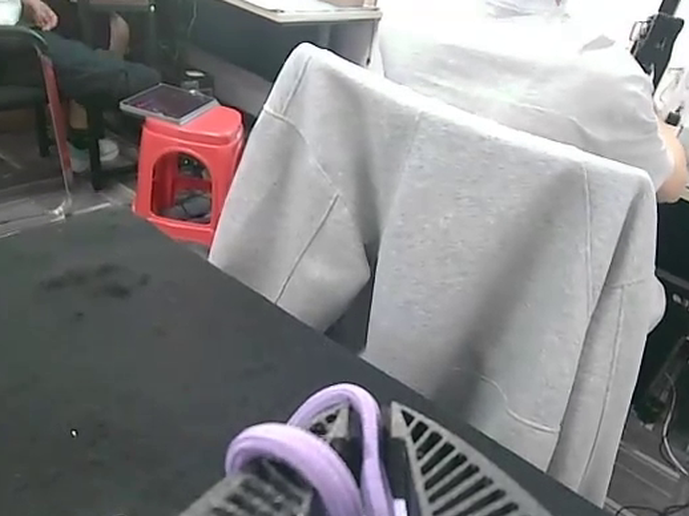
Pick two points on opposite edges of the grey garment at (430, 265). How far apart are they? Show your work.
True span ~ 49.3 cm
Endpoints: (231, 190), (643, 346)
Apparent span = sqrt((643 - 231)**2 + (346 - 190)**2) = 441 px
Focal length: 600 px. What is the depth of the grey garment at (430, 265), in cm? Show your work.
Depth = focal length * true span / apparent span = 600 * 49.3 / 441 = 67.1 cm
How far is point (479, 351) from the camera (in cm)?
69.3
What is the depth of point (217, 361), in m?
0.58
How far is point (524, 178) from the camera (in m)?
0.58
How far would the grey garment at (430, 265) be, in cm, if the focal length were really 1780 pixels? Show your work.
Depth = focal length * true span / apparent span = 1780 * 49.3 / 441 = 199.0 cm
